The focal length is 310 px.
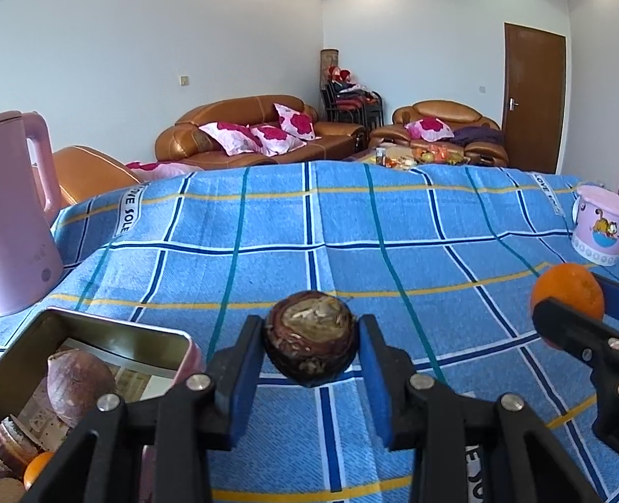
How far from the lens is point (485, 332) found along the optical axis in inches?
8.18

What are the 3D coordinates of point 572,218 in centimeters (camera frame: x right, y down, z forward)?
(41.1, -5.0, 34.9)

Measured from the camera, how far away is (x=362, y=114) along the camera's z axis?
3.513 meters

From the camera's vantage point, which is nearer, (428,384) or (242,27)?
(428,384)

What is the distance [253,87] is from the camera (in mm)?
2939

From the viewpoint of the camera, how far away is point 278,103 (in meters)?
2.956

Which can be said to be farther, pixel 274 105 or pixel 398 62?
pixel 398 62

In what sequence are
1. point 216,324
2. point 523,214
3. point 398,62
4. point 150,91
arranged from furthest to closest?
1. point 398,62
2. point 150,91
3. point 523,214
4. point 216,324

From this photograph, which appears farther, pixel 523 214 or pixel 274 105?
pixel 274 105

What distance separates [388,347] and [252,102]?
10.013ft

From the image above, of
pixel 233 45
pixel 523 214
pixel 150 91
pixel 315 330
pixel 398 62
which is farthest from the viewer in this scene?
pixel 398 62

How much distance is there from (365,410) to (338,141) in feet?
9.649

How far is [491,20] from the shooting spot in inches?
101.98

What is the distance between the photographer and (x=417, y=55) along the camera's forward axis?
129.76 inches

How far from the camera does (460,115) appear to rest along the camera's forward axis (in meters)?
3.113

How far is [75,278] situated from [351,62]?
177.21 inches

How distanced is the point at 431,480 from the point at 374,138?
11.186 ft

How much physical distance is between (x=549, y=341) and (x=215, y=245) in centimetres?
30.4

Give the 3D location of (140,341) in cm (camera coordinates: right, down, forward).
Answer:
(-10.9, 5.9, 17.2)

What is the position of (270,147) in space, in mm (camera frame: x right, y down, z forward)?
(-308, -820, 2319)

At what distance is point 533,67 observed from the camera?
260.9 cm

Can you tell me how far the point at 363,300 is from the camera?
24.9cm

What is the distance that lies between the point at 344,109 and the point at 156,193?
3.699 m
